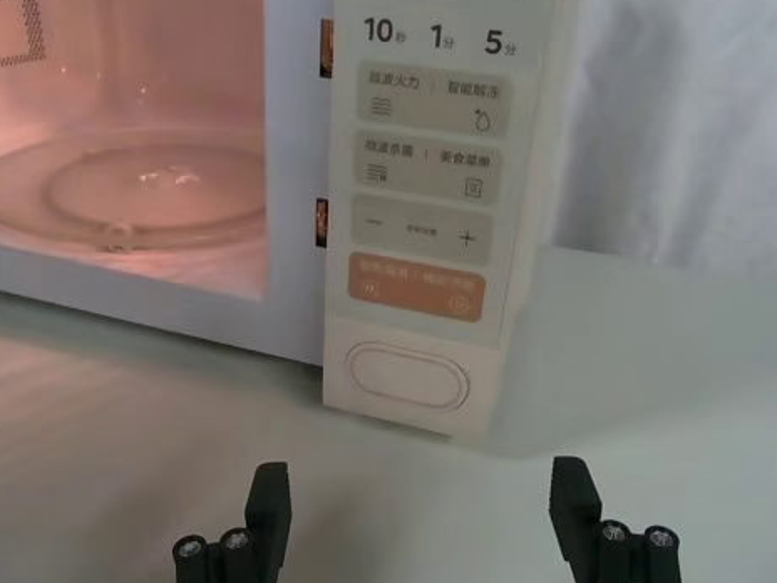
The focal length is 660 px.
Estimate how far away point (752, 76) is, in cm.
53.8
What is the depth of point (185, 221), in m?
0.419
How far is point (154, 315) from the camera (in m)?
0.368
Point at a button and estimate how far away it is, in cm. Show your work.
Location: (406, 376)
Edge pixels: (347, 361), (467, 391)
Size in the image = sqrt((467 - 347)^2 + (391 - 361)^2) = 124 px
Actual size ≈ 5.7 cm
Distance from the camera = focal length * actual size / size in the image = 660 * 5.7 / 124 = 30.3 cm
